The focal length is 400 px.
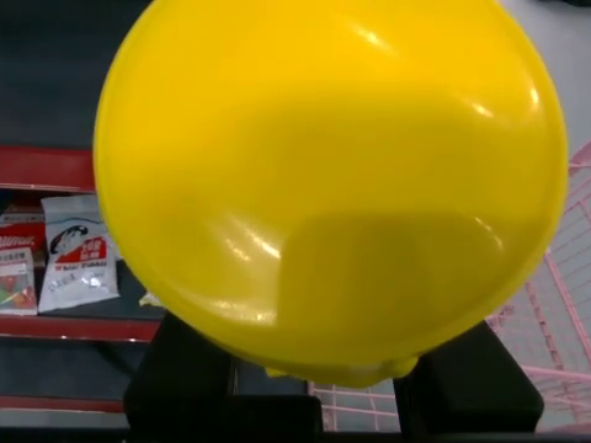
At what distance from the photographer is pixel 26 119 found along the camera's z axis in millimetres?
393

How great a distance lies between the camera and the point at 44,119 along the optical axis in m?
0.395

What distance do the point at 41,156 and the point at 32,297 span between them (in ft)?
1.475

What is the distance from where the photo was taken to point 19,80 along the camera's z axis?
0.432 m

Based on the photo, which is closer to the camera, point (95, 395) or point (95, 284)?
point (95, 284)

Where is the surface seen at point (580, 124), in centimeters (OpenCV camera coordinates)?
(130.8, -44.4, 196.0)

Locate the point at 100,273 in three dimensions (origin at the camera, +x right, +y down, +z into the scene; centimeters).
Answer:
(-35.1, 9.5, 72.2)

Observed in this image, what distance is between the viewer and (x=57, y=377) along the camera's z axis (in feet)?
3.332

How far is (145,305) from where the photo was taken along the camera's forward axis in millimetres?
721

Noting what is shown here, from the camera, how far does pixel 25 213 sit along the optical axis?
78.7cm

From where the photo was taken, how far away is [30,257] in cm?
71.2

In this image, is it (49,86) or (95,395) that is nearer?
(49,86)

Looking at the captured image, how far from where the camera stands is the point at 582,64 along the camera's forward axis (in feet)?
7.387

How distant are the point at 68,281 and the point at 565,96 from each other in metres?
2.304

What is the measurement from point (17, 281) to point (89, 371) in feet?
1.395

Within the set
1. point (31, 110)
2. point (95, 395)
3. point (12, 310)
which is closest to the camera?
point (31, 110)
